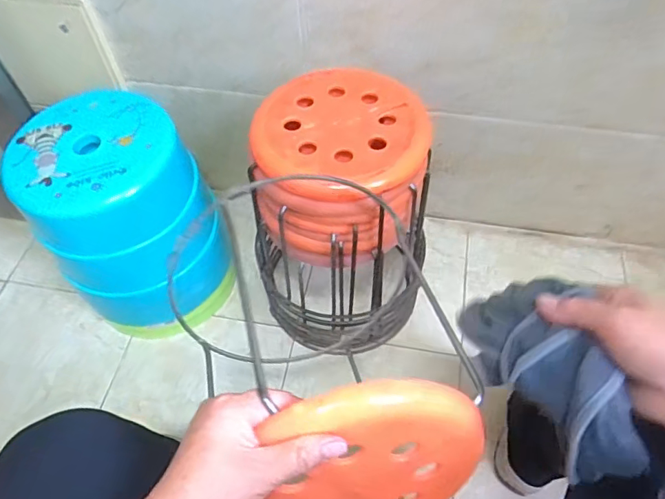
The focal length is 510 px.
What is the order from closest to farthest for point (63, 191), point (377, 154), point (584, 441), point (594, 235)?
1. point (584, 441)
2. point (377, 154)
3. point (63, 191)
4. point (594, 235)

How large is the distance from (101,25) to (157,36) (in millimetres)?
93

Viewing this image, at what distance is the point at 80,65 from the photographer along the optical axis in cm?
89.3

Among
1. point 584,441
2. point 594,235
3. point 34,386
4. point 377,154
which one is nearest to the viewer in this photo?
point 584,441

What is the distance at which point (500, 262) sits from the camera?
1.002m

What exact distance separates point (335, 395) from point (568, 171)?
29.87 inches

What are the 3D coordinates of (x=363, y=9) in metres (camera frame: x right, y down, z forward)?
(0.046, -0.351, 0.741)

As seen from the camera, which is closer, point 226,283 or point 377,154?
point 377,154

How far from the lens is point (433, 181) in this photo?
0.972 meters

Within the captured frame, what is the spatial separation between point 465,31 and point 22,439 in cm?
72.4

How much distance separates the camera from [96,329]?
0.963m

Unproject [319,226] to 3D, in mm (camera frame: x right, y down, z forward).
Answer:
(-17, -30, 653)

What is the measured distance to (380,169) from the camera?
1.977ft

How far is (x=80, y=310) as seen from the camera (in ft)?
3.213

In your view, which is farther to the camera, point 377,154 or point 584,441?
point 377,154

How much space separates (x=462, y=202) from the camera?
1016mm

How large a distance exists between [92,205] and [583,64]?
28.27 inches

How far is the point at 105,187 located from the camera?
69.2 cm

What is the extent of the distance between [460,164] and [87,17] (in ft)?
2.262

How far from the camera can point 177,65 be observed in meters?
0.896

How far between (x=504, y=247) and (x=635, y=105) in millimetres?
361

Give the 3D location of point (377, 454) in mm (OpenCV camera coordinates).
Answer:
(35, 157, 388)
